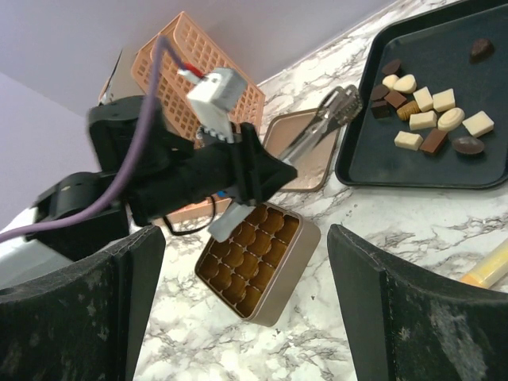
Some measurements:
Taken left-right from the claw, the chocolate seen at [434, 140] is located 10.2 in to the right.
To be level with the chocolate seen at [434, 140], the gripper must still advance 10.0 in.
